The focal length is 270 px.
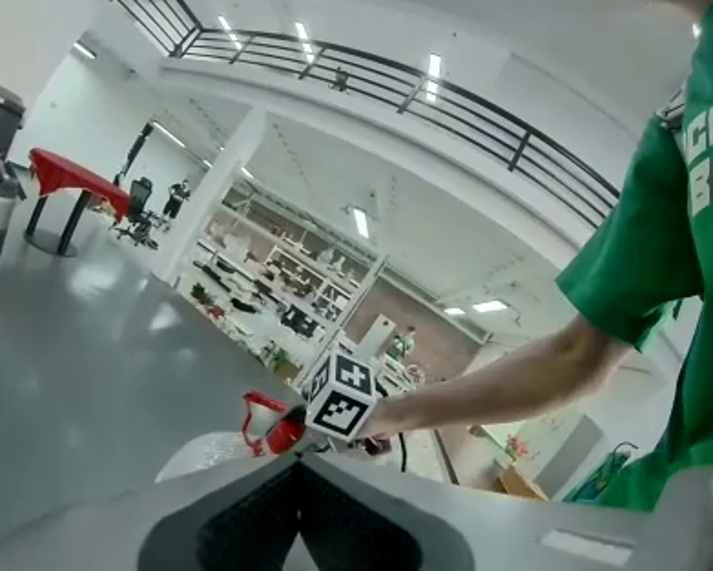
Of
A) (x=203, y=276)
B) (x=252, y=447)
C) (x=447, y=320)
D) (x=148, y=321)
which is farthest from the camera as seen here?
(x=447, y=320)

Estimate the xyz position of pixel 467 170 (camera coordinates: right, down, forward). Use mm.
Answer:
(1047, -1066, 2525)

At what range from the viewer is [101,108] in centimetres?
322.6

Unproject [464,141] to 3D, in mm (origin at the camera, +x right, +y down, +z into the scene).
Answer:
(1162, -1515, 2813)

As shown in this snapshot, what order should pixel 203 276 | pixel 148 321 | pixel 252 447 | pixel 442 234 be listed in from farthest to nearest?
pixel 442 234 > pixel 203 276 > pixel 148 321 > pixel 252 447

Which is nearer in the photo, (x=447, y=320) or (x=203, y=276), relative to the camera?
(x=203, y=276)

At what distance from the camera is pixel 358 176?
12.983 ft

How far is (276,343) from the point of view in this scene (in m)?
2.95

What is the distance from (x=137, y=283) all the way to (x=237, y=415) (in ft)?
6.33

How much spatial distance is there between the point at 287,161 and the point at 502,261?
3.84 m

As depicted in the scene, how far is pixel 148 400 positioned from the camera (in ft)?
3.62

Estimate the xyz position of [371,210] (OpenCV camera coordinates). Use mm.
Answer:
(245, -1184, 4427)

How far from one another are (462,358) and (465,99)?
19.188 ft

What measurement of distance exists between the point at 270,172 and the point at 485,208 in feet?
15.28

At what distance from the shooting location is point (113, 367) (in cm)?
111.1

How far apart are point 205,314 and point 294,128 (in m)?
2.43

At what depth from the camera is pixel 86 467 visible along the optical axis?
0.55 m

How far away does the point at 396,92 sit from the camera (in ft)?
9.62

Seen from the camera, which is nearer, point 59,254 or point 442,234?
point 59,254

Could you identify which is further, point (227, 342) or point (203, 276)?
point (203, 276)

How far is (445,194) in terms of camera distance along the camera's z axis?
262.5 centimetres

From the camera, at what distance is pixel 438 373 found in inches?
274.31

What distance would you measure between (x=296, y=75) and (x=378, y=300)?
17.175 feet
